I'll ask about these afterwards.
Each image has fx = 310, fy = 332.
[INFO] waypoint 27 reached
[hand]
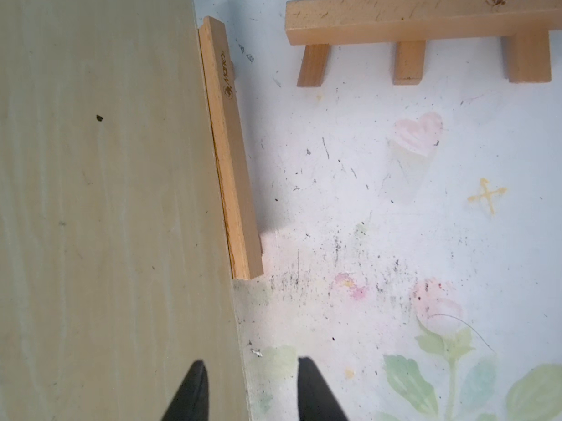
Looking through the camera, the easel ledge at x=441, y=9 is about 22.0 centimetres away.
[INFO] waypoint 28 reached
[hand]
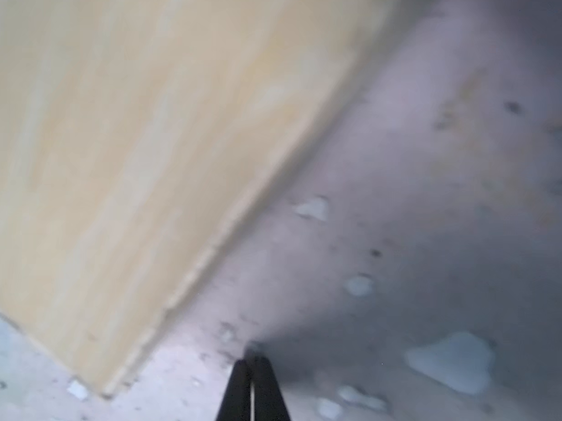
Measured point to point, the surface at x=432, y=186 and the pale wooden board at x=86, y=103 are 8.0 centimetres apart.
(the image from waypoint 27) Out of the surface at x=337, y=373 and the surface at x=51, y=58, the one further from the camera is the surface at x=337, y=373.
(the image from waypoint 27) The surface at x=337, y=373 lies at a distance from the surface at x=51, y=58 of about 29.9 centimetres.
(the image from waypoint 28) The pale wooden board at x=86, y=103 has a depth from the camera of 6.2 centimetres.
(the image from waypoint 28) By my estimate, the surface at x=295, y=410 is 9.9 centimetres from the camera.
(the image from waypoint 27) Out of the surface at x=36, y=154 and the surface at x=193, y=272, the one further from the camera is the surface at x=193, y=272.
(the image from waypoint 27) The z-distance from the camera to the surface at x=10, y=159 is 13.0 centimetres.
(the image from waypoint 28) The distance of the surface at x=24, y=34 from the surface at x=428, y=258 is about 10.4 centimetres.
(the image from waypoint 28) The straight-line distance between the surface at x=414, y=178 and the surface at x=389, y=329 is 3.8 centimetres.
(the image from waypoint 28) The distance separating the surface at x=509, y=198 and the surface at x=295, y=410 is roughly 8.0 centimetres.
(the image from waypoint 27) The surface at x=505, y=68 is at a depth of 25.7 centimetres.
